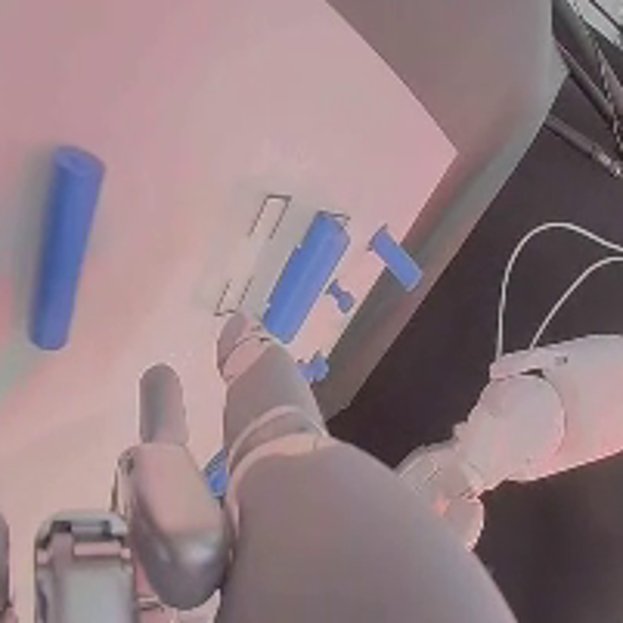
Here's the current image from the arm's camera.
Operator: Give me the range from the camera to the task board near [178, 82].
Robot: 0.124 metres.
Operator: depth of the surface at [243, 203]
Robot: 0.185 metres.
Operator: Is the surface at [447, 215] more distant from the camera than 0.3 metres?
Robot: Yep.
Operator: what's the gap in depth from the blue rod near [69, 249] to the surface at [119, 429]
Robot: 0.101 metres.
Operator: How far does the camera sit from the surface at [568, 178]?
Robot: 0.724 metres.
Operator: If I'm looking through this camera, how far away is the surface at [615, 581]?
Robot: 0.833 metres.
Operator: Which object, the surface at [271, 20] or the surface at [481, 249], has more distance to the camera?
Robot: The surface at [481, 249].
